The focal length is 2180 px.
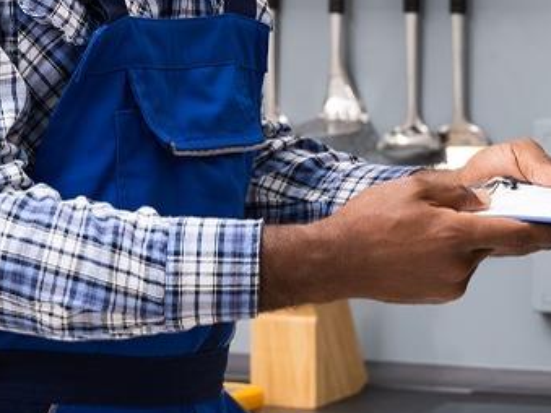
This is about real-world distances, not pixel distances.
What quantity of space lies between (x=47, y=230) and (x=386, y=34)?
123 centimetres

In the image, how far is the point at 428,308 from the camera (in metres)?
2.56

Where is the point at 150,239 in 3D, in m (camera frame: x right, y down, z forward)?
(-0.08, 0.02, 1.36)

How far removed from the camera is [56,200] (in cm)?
136

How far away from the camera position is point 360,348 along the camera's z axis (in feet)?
8.44

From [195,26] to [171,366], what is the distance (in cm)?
23

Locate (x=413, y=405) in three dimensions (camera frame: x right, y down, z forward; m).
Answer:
(0.15, 0.22, 2.46)

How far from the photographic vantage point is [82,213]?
1.36m

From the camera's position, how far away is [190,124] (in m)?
1.49

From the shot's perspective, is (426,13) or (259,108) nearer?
(259,108)

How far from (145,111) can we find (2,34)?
103 millimetres

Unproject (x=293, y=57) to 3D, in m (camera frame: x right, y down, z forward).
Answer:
(0.02, -0.17, 2.58)

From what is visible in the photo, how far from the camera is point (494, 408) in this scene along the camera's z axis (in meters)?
2.41

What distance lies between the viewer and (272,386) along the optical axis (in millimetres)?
2475

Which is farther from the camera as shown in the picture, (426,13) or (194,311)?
(426,13)

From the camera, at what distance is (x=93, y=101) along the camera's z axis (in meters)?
1.44

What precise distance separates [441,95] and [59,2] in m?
1.13

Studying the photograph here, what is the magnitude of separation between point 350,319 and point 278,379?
0.36 feet

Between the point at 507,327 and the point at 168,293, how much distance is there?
49.0 inches

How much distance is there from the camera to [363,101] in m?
2.54
